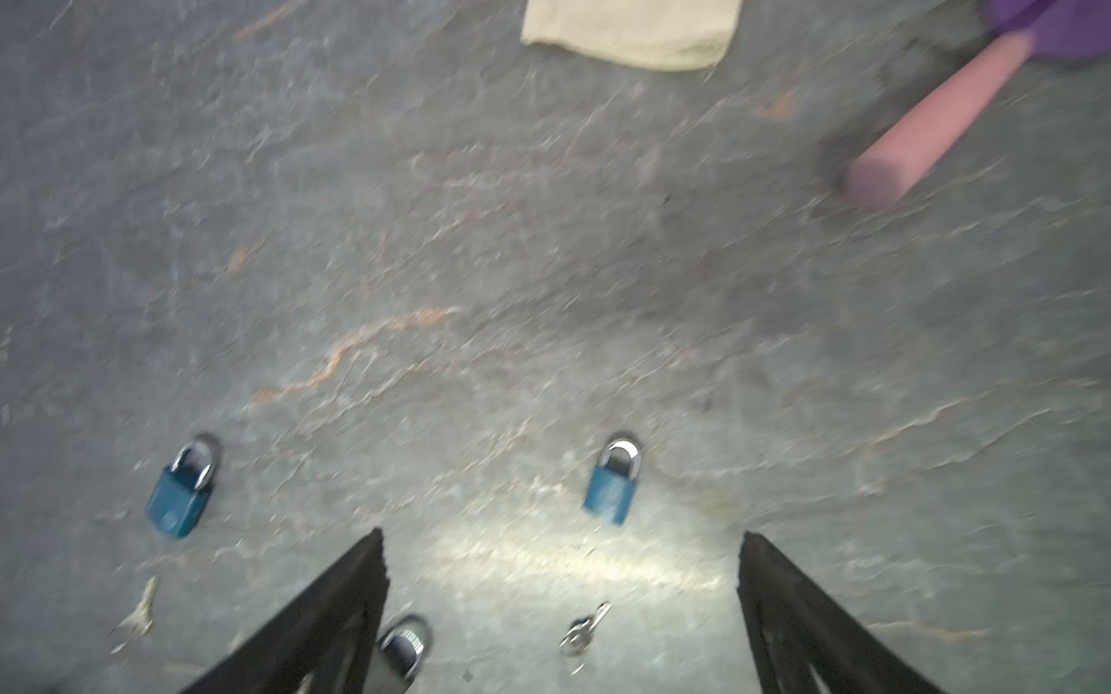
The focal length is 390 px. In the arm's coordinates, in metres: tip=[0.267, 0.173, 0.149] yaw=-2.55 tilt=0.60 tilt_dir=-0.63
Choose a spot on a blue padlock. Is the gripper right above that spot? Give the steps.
Blue padlock: at (611, 490)
Where the gripper would land: (611, 449)
Gap right in the image ≈ 0.000 m
Gap up in the image ≈ -0.019 m
Image right, in the arm's axes = (cos(yaw), sin(yaw)) = (cos(-2.55), sin(-2.55)) = (-0.830, -0.558)
Image up, in the arm's axes = (-sin(yaw), cos(yaw)) = (0.558, -0.830)
Move = gap right × image right + gap up × image up = 0.000 × (-0.830, -0.558) + (-0.019) × (0.558, -0.830) = (-0.011, 0.016) m
New position = tip + move = (0.267, 0.173) + (-0.011, 0.016) = (0.256, 0.189) m
Distance to move = √((-0.011)² + 0.016²) = 0.019 m
Lined up (within 0.02 m)? 0.019 < 0.02, so yes
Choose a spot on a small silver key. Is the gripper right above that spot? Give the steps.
Small silver key: at (580, 634)
Where the gripper would land: (611, 449)
Gap right in the image ≈ -0.020 m
Gap up in the image ≈ -0.100 m
Image right, in the arm's axes = (cos(yaw), sin(yaw)) = (cos(-2.55), sin(-2.55)) = (-0.830, -0.558)
Image up, in the arm's axes = (-sin(yaw), cos(yaw)) = (0.558, -0.830)
Move = gap right × image right + gap up × image up = -0.020 × (-0.830, -0.558) + (-0.100) × (0.558, -0.830) = (-0.039, 0.094) m
New position = tip + move = (0.267, 0.173) + (-0.039, 0.094) = (0.228, 0.267) m
Distance to move = √((-0.039)² + 0.094²) = 0.102 m
Lined up (within 0.02 m)? 0.102 ≥ 0.02, so no
